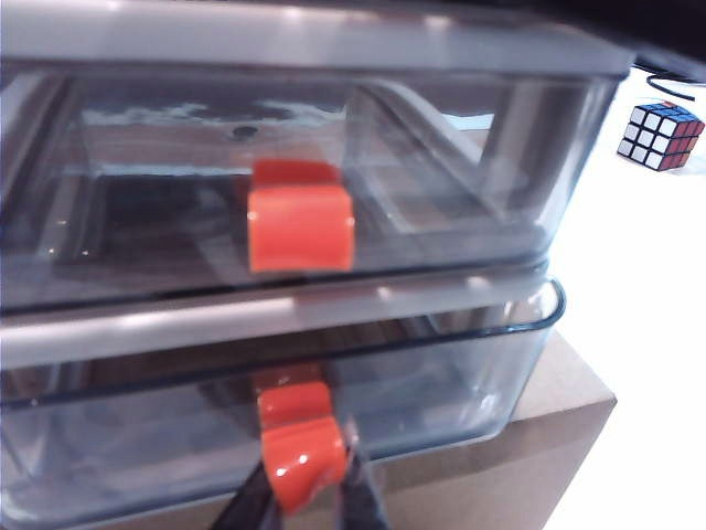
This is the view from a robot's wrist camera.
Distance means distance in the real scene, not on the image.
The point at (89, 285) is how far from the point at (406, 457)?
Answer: About 9.4 centimetres
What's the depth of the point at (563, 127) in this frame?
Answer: About 9.3 centimetres
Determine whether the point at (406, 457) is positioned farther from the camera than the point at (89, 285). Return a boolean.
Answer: True
